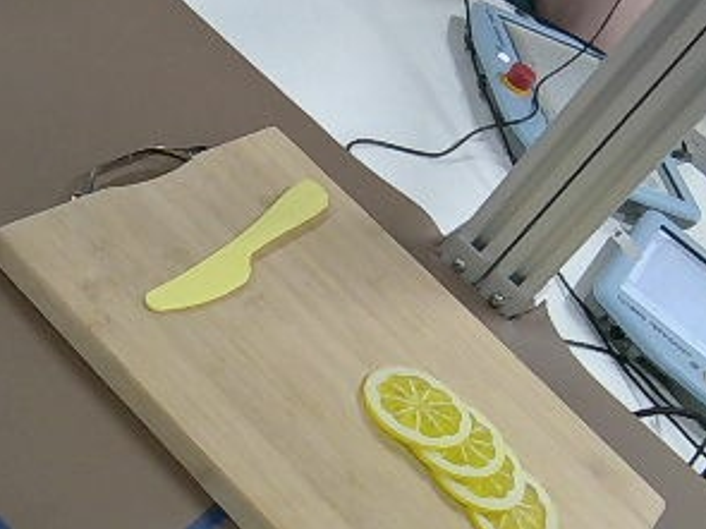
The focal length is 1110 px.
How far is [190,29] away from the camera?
766mm

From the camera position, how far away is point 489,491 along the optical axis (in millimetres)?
559

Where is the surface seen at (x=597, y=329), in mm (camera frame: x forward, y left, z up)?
(979, -211, -57)

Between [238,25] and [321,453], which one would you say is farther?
[238,25]

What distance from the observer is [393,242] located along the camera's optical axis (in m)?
0.680

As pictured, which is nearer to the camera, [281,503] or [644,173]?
[281,503]

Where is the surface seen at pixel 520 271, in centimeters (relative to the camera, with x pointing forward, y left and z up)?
(69.7, -10.3, -0.5)

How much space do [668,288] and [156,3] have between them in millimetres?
545

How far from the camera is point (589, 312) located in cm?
98.4

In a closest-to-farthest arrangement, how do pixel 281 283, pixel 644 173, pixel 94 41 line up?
pixel 281 283 → pixel 644 173 → pixel 94 41

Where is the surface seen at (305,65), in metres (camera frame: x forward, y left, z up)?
(1.045, 0.045, 0.185)

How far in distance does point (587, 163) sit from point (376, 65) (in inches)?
19.60

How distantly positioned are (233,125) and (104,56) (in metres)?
0.091

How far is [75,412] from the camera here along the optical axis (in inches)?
19.24

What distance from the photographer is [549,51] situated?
127.6 centimetres

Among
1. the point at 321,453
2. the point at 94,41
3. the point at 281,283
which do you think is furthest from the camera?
the point at 94,41

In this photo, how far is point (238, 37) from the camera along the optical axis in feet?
3.332

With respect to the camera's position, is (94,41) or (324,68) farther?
(324,68)

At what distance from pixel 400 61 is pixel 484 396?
60.1 centimetres

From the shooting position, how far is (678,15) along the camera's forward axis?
60.6cm

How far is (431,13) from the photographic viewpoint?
4.182 ft

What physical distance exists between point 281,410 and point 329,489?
4.6 cm

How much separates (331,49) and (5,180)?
571 millimetres
